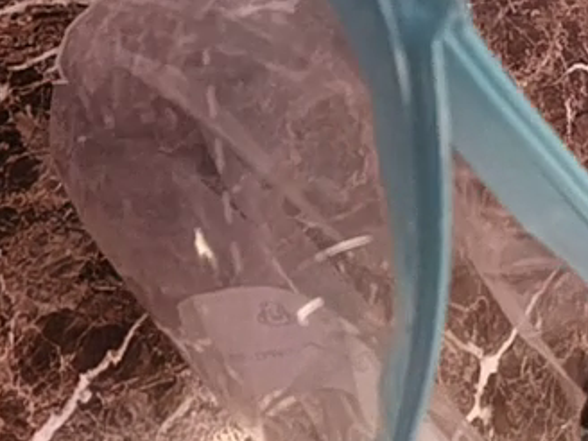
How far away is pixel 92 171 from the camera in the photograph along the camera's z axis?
208mm

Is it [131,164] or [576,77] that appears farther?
[576,77]

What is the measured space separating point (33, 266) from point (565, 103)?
0.37 metres

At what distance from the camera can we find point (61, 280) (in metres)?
0.20

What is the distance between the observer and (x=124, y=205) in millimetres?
212

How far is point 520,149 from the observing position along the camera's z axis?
7.8 cm

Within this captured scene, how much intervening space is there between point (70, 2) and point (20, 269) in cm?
9.7

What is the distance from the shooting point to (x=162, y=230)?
0.22m

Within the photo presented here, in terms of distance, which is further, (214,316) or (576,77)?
(576,77)

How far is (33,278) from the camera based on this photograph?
19.2cm

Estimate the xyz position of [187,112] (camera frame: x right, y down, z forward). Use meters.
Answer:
(-0.039, -0.039, 0.221)

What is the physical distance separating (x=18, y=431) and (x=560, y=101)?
39.1cm

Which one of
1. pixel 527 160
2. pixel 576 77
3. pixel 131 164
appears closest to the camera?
pixel 527 160

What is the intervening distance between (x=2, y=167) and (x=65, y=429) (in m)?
0.09

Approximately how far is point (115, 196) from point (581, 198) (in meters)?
0.17

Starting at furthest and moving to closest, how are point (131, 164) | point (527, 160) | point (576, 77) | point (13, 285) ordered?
point (576, 77), point (131, 164), point (13, 285), point (527, 160)

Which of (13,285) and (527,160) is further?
(13,285)

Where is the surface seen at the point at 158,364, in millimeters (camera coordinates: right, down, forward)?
(-49, 52, 215)

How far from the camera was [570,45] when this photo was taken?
0.43m

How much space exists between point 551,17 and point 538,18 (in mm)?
21

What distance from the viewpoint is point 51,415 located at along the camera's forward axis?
0.19 meters

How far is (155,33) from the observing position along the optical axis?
0.22 m

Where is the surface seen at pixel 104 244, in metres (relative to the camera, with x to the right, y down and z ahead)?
(-0.067, 0.009, 0.211)
